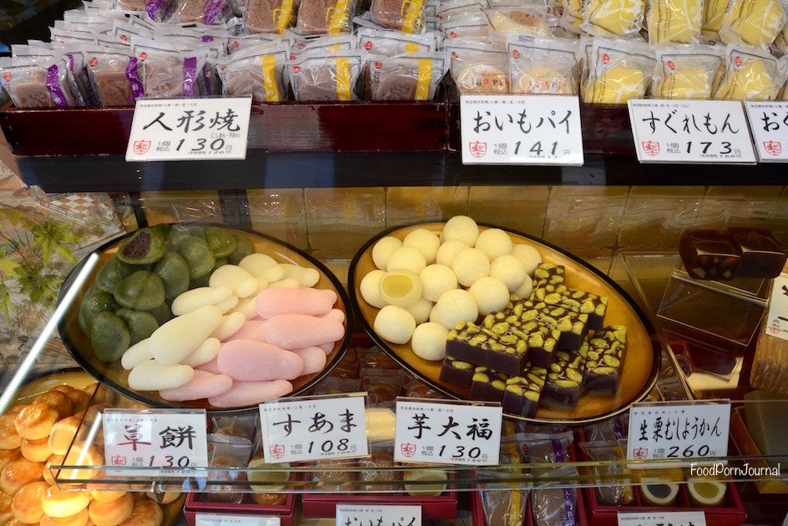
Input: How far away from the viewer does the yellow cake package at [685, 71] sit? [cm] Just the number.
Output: 73.2
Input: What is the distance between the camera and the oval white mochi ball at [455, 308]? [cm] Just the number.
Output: 73.5
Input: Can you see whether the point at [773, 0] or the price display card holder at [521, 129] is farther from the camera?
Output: point at [773, 0]
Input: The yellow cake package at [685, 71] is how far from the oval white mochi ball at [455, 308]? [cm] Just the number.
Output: 29.5
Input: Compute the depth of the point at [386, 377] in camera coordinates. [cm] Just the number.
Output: 78.0
